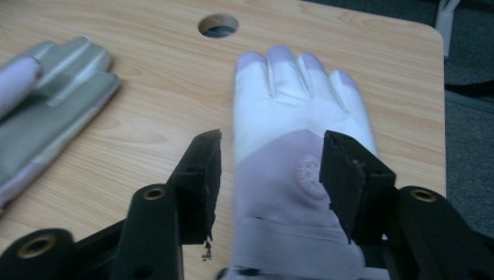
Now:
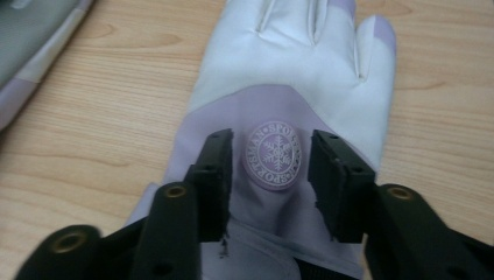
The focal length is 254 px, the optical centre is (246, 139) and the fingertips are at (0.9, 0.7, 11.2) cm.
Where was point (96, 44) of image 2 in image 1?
[101, 135]
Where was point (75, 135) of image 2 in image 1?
[62, 212]
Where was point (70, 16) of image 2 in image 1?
[85, 114]
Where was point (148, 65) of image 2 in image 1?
[132, 159]
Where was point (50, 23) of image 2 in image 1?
[68, 119]
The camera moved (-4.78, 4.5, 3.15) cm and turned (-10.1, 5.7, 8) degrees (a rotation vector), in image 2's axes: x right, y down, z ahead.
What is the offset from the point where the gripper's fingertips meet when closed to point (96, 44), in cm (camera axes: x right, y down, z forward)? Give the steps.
In image 1: (101, 135)
Lens distortion: small
Without the rotation = (101, 135) rotated by (10.1, -5.7, -8) degrees = (61, 112)
Shift in y = 112 − 44 = 68 px
Pixels from centre = 112 − 139 = -27 px
Depth = (focal length × move down − pixels from centre × move ahead) / shift = (254 × 4.5 − (-27) × 3.15) / 68 = (1143 − (-85.05)) / 68 = 1228.05 / 68 = 18.1 cm
Right of the camera = (x − centre x) × depth / focal length = (96 − 246) × 18.1 / 254 = -10.7 cm
Down from the camera = (y − centre y) × depth / focal length = (44 − 139) × 18.1 / 254 = -6.8 cm
Offset = (right, down, depth) − fingertips = (-10.7, -6.8, 18.1) − (0.9, 0.7, 11.2) = (-11.6, -7.5, 6.9) cm
Would the fingertips close on that exact spot? no
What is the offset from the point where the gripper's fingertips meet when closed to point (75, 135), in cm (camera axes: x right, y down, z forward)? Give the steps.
In image 1: (62, 212)
Lens distortion: small
Without the rotation = (62, 212) rotated by (10.1, -5.7, -8) degrees = (40, 196)
Shift in y = 196 − 135 = 61 px
Pixels from centre = 196 − 139 = 57 px
Depth = (focal length × move down − pixels from centre × move ahead) / shift = (254 × 4.5 − 57 × 3.15) / 61 = (1143 − 179.55) / 61 = 963.45 / 61 = 15.8 cm
Right of the camera = (x − centre x) × depth / focal length = (75 − 246) × 15.8 / 254 = -10.6 cm
Down from the camera = (y − centre y) × depth / focal length = (135 − 139) × 15.8 / 254 = -0.2 cm
Offset = (right, down, depth) − fingertips = (-10.6, -0.2, 15.8) − (0.9, 0.7, 11.2) = (-11.5, -0.9, 4.6) cm
Would the fingertips close on that exact spot? no
